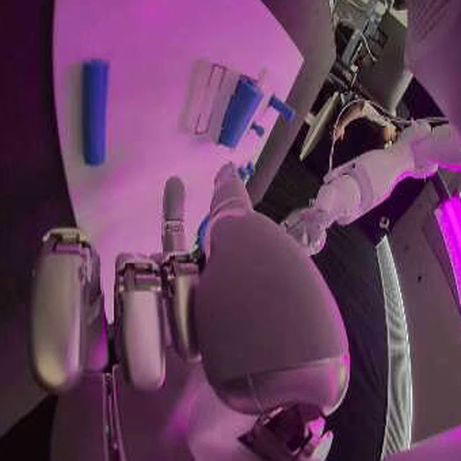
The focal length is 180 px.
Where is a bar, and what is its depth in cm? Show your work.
Position in the image: (94, 110)
Endpoints: (95, 60), (95, 164)
Apparent size = 164 - 60 = 104 px
Physical size ~ 4.8 cm
Distance from the camera = focal length * physical size / apparent size = 180 * 4.8 / 104 = 8.3 cm
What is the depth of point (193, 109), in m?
0.15
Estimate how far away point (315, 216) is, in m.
0.35
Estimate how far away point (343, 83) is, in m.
0.52
